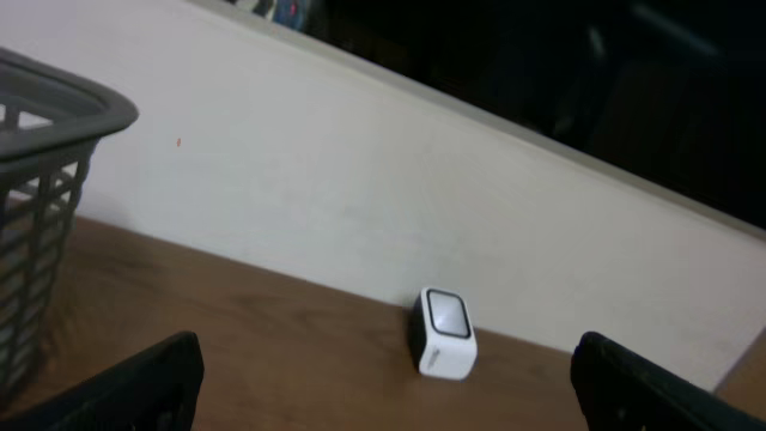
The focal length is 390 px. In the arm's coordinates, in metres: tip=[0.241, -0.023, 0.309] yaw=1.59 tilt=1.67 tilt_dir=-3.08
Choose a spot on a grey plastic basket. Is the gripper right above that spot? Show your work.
Grey plastic basket: at (52, 161)
Spot straight below the gripper: below the picture
Gap right in the picture ~ -0.186 m
Gap up in the picture ~ 0.143 m
Picture right, in the arm's axes = (cos(yaw), sin(yaw)) = (cos(1.59), sin(1.59)) = (-0.019, 1.000)
Picture up, in the arm's axes = (-sin(yaw), cos(yaw)) = (-1.000, -0.019)
Move = gap right * picture right + gap up * picture up = -0.186 * (-0.019, 1.000) + 0.143 * (-1.000, -0.019) = (-0.139, -0.189) m
Target = tip + move = (0.241, -0.023) + (-0.139, -0.189) = (0.102, -0.212) m
Length of the move = sqrt((-0.139)**2 + (-0.189)**2) = 0.235 m
Lined up (within 0.02 m)? 0.235 >= 0.02, so no
